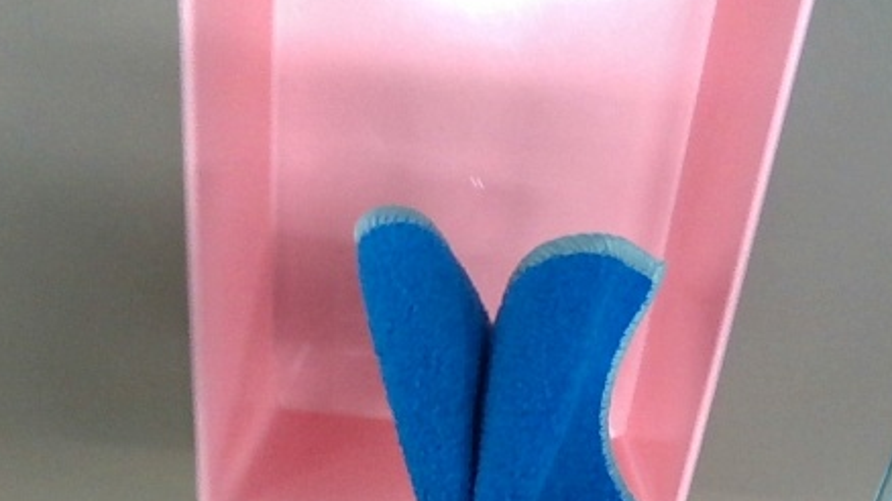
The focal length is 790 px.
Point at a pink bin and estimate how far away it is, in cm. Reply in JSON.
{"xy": [524, 35], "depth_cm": 40.0}
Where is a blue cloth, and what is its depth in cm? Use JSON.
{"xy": [502, 408], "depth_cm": 16.6}
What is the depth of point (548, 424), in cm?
16.5
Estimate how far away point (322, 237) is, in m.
0.437
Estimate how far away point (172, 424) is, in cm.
48.0
